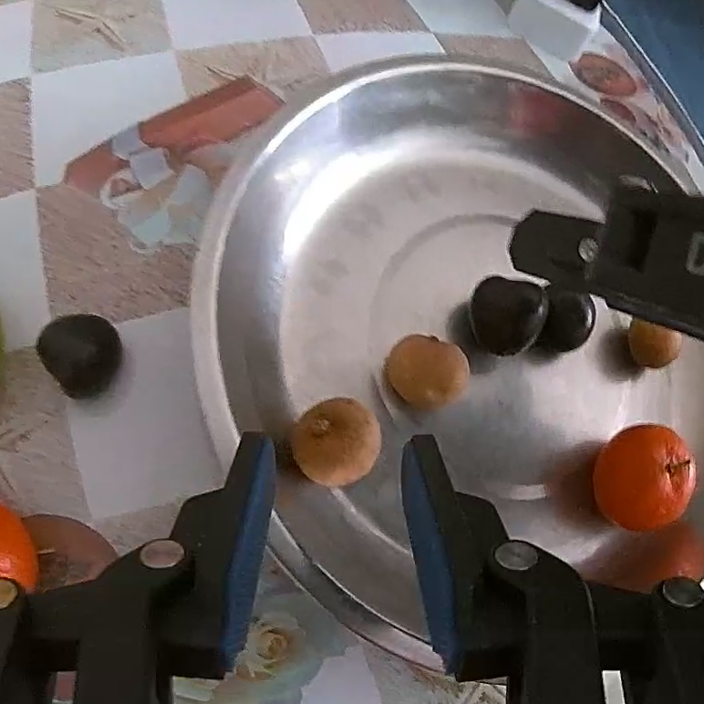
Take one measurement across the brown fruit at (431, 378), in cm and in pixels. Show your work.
Real size ≈ 2.7 cm
Edges: (384, 361), (463, 390)
Apparent size = sqrt((463 - 384)^2 + (390 - 361)^2) = 84 px
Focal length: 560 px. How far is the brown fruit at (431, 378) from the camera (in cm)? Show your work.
Depth = focal length * real size / apparent size = 560 * 2.7 / 84 = 18.0 cm
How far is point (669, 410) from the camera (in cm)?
20.7
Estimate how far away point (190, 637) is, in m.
0.061
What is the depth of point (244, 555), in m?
0.078
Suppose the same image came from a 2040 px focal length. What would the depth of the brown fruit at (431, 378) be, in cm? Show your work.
Depth = focal length * real size / apparent size = 2040 * 2.7 / 84 = 65.6 cm
